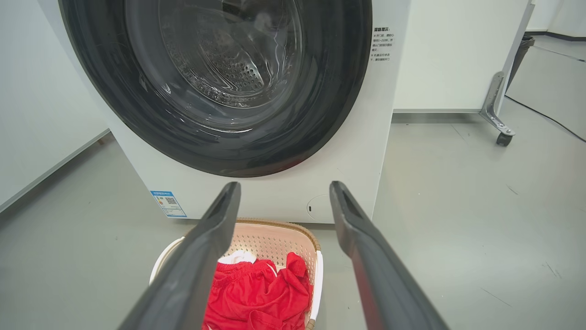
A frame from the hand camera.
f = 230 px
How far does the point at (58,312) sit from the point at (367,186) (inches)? 32.8 inches
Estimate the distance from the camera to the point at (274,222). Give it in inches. 18.7 inches
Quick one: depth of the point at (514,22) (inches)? 30.2 inches
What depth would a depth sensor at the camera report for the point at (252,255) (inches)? 20.9 inches
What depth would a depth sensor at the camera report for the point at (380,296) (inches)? 2.4 inches
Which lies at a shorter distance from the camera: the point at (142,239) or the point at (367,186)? The point at (367,186)
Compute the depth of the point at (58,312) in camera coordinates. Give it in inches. 21.1 inches
